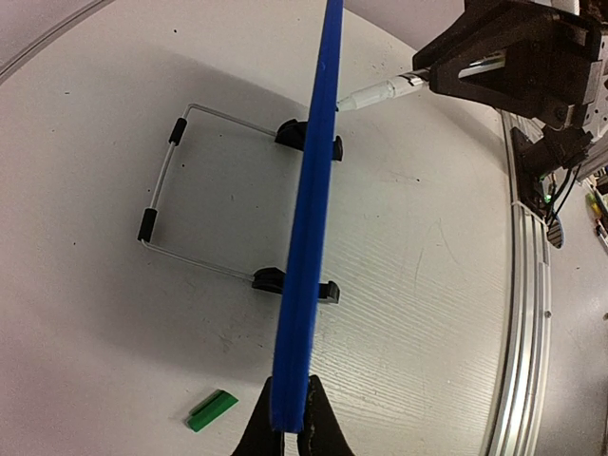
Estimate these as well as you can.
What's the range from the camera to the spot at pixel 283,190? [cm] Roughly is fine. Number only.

32

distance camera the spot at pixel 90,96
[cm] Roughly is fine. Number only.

29

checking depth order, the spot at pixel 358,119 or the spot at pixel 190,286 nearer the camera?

spot at pixel 190,286

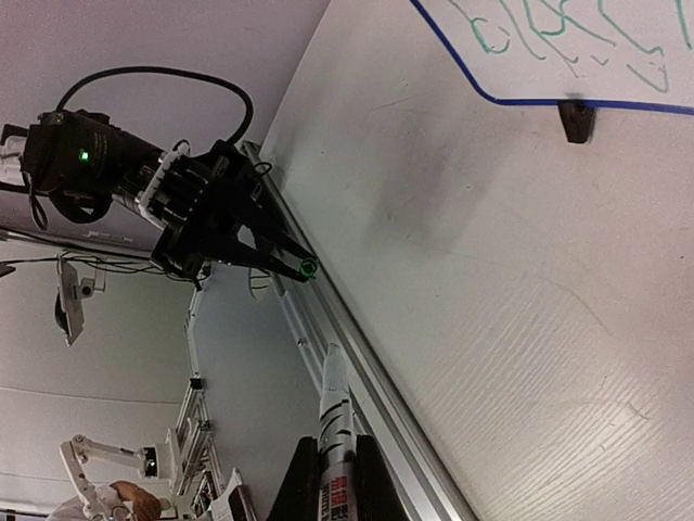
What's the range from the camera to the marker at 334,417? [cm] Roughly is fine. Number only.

10

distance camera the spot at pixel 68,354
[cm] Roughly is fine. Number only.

133

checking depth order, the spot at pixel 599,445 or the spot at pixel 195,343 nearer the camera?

spot at pixel 599,445

